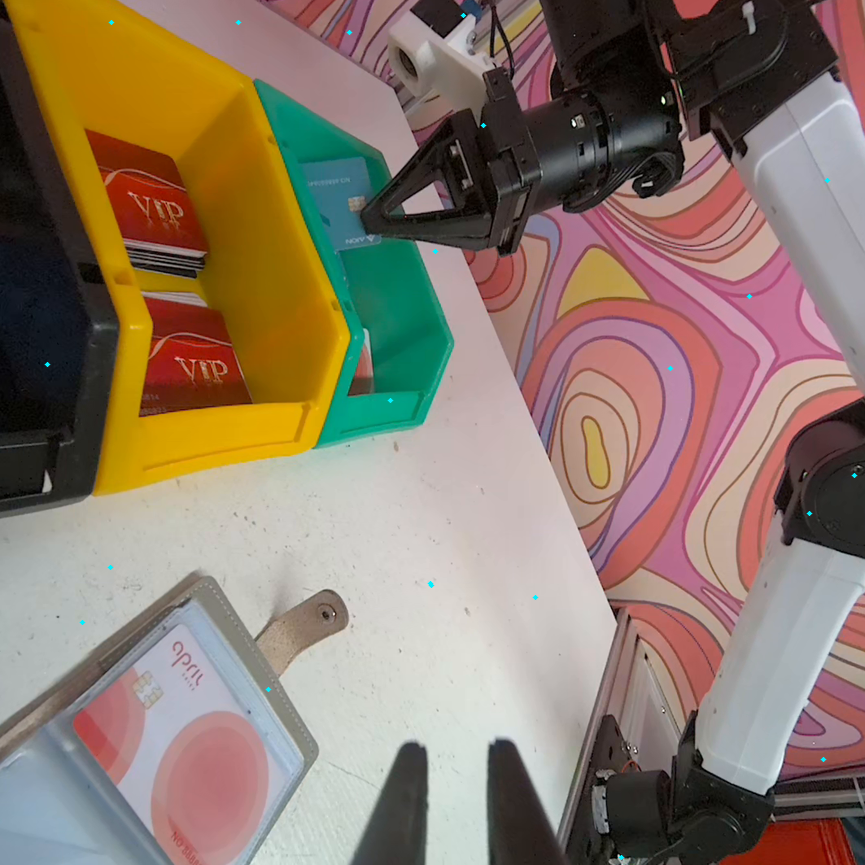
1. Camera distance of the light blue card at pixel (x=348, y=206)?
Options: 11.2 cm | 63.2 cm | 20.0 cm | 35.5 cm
35.5 cm
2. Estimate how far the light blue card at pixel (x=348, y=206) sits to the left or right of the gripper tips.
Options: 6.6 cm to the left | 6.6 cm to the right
6.6 cm to the left
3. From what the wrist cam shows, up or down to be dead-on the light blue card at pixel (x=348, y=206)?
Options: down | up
up
